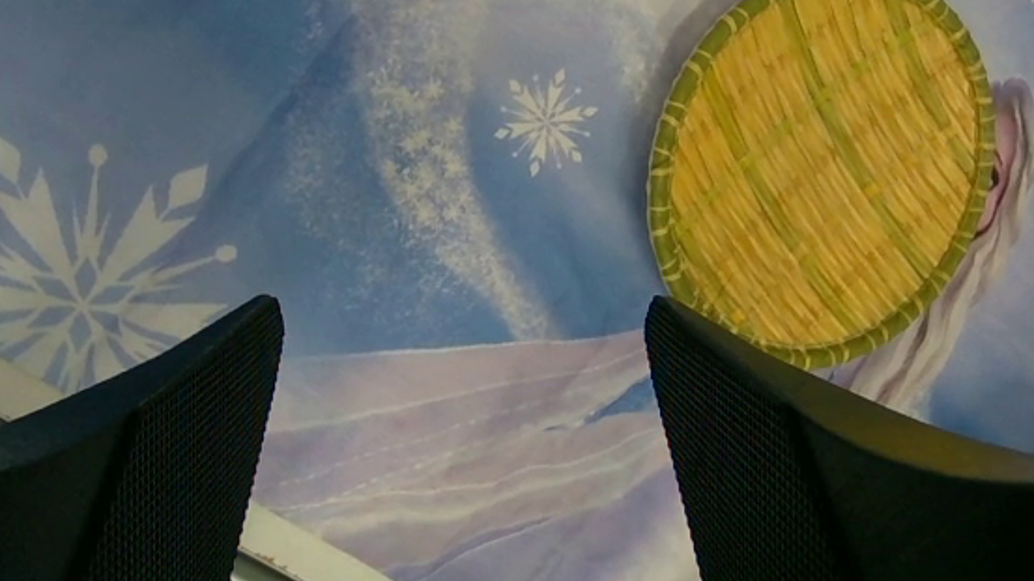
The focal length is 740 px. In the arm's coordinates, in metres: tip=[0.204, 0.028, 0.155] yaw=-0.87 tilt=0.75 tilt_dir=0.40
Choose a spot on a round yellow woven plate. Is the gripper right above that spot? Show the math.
Round yellow woven plate: pixel (819, 180)
Spot straight below the gripper: (366, 212)
Error right in the picture: about 0.200 m
Error up in the picture: about 0.008 m
Picture right, in the arm's axes = (cos(yaw), sin(yaw)) = (cos(-0.87), sin(-0.87)) = (0.645, -0.764)
Picture up, in the arm's axes = (-sin(yaw), cos(yaw)) = (0.764, 0.645)
Move = error right * picture right + error up * picture up = 0.200 * (0.645, -0.764) + 0.008 * (0.764, 0.645) = (0.135, -0.148) m
Goal = tip + move = (0.204, 0.028) + (0.135, -0.148) = (0.339, -0.120) m
Distance to move = sqrt(0.135^2 + (-0.148)^2) = 0.200 m
Lined up (within 0.02 m)? 0.200 >= 0.02, so no
